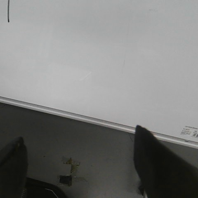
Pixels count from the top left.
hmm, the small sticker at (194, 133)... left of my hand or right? Right, I think.
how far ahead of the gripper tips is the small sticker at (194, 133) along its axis Around 277 mm to go.
